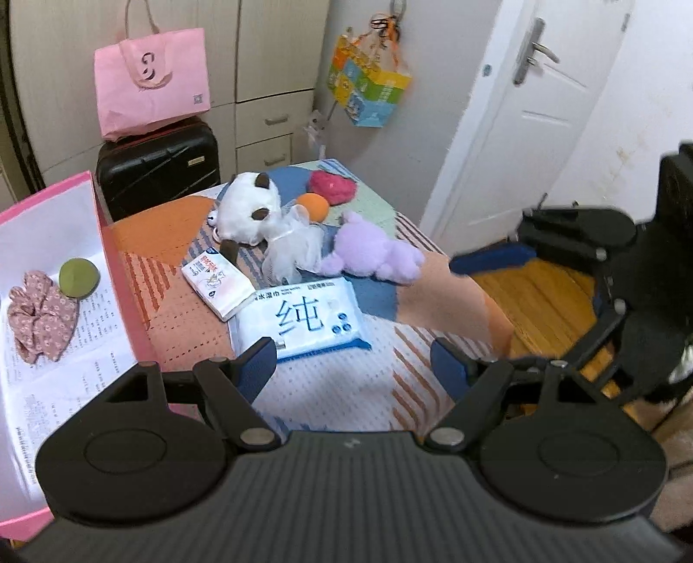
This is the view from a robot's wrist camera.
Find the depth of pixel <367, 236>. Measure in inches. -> About 13.8 inches from the camera.
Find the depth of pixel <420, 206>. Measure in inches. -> About 38.0 inches from the camera.
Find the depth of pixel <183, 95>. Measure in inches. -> About 26.7 inches from the camera.
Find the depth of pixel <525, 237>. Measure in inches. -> About 7.0 inches from the camera.
